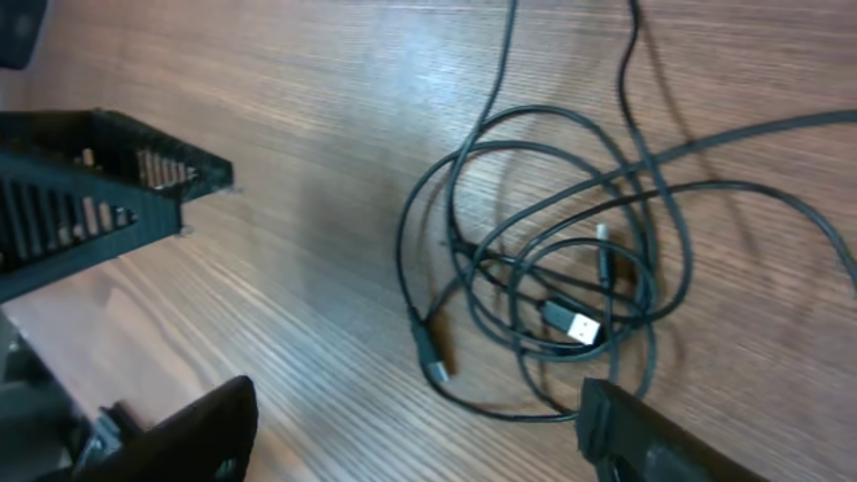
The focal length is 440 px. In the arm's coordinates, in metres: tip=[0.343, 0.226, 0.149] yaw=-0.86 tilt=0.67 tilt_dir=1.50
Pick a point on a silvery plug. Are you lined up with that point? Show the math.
Silvery plug: pixel (584, 326)
Going straight down, the gripper lands at: (567, 315)
Gap right in the image ~ 0.008 m
Gap up in the image ~ -0.004 m
Image right, in the arm's axes = (cos(yaw), sin(yaw)) = (cos(-0.86), sin(-0.86)) = (0.652, -0.758)
Image up, in the arm's axes = (-sin(yaw), cos(yaw)) = (0.758, 0.652)
Move = gap right * image right + gap up * image up = 0.008 * (0.652, -0.758) + (-0.004) * (0.758, 0.652) = (0.002, -0.009) m
Goal = tip + move = (0.343, 0.226) + (0.002, -0.009) = (0.345, 0.217) m
Length of the move = sqrt(0.002**2 + (-0.009)**2) = 0.009 m
Lined up (within 0.02 m)? 0.009 < 0.02, so yes
